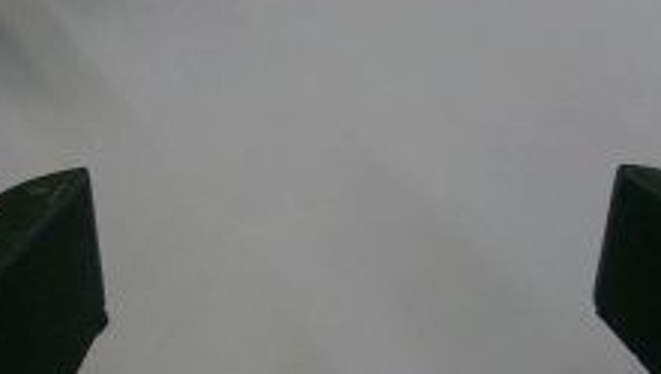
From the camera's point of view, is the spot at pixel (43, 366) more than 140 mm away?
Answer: No.
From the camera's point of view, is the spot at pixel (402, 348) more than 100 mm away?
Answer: Yes.
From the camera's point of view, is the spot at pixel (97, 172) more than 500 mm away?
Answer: No.
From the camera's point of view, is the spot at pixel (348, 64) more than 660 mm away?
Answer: No.
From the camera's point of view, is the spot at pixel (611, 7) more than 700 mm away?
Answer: No.
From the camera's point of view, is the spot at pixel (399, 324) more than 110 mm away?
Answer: Yes.
